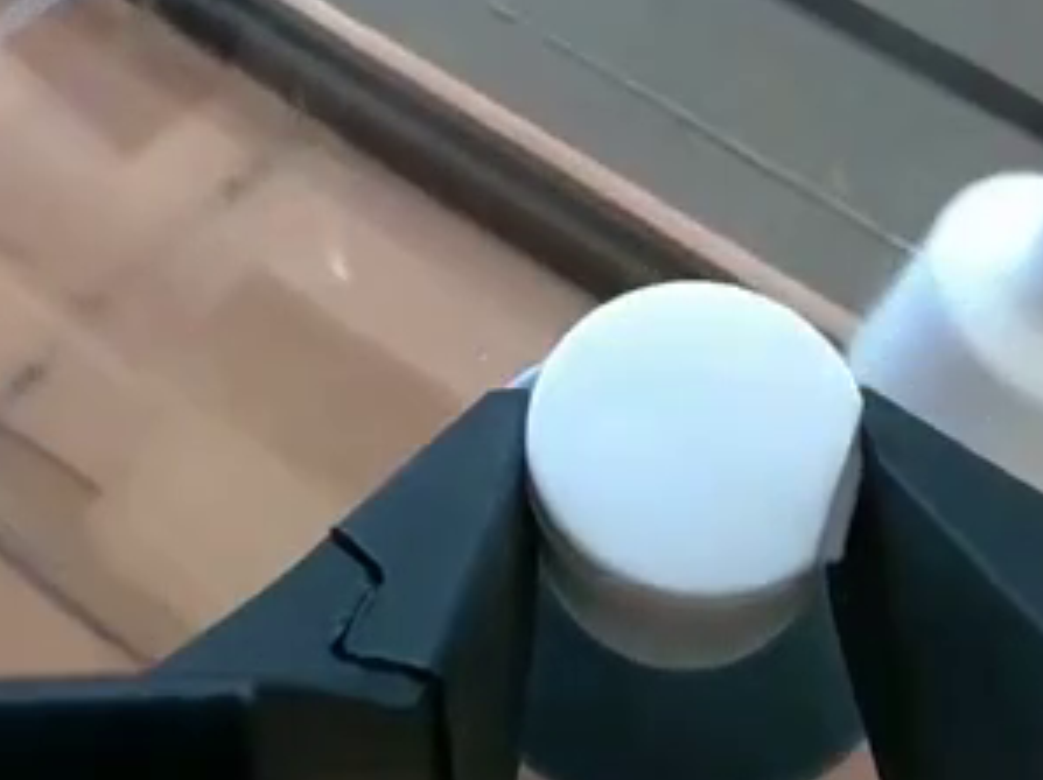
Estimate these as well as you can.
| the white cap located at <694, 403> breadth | 0.03 m |
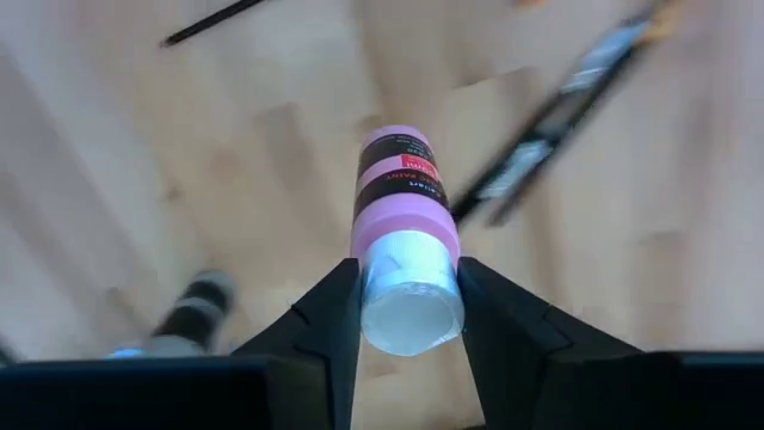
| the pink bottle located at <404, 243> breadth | 0.03 m |
